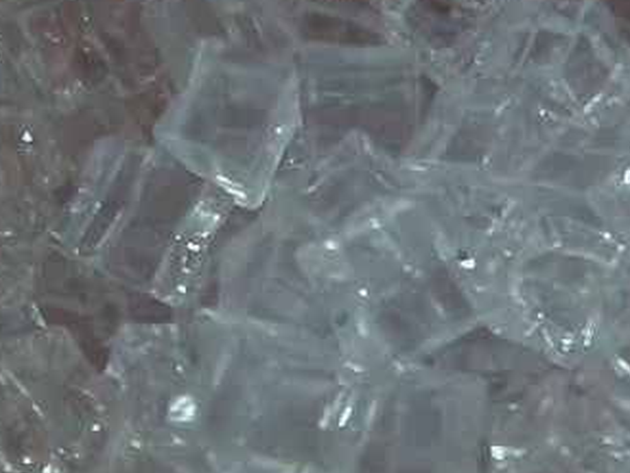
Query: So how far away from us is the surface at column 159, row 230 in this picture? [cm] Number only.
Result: 17.8
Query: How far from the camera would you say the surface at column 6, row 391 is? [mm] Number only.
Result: 152
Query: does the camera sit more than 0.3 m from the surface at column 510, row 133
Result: No
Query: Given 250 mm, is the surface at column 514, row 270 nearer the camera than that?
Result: Yes
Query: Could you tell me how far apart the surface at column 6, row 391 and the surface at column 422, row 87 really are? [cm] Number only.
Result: 10.2
